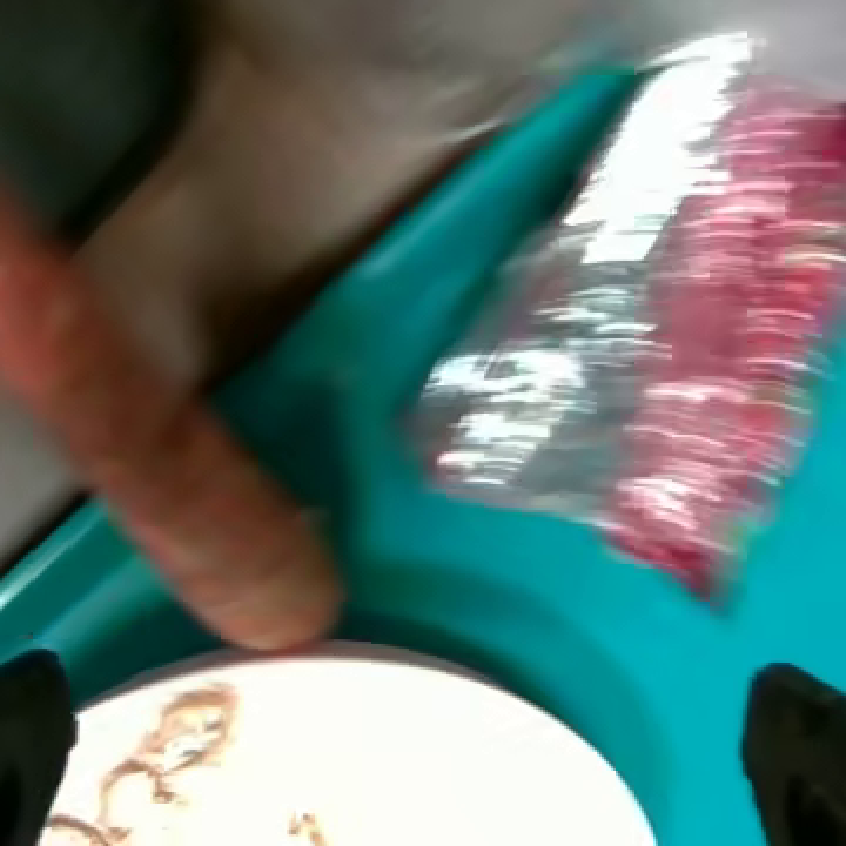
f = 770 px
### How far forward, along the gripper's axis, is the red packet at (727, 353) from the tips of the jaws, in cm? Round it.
6cm along the approach axis.

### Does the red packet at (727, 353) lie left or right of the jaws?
Going by the photo, right.

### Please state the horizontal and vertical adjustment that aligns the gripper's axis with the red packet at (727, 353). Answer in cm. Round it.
You'd move 6cm right and 2cm up.

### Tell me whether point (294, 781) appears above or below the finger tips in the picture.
In the picture, point (294, 781) is below the finger tips.

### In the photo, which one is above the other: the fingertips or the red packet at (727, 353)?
The red packet at (727, 353) appears above the fingertips in the photo.

